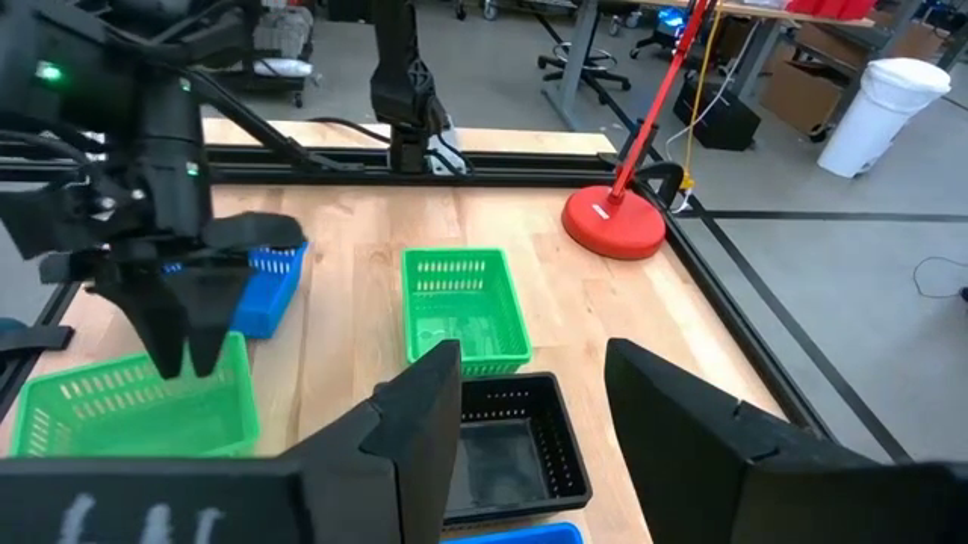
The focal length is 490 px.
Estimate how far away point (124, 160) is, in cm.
29.0
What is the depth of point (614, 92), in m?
3.157
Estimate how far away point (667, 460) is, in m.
0.077
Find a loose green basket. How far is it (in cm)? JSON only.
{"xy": [138, 407], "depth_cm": 41.0}
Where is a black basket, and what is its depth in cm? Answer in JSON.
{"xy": [507, 445], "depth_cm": 43.1}
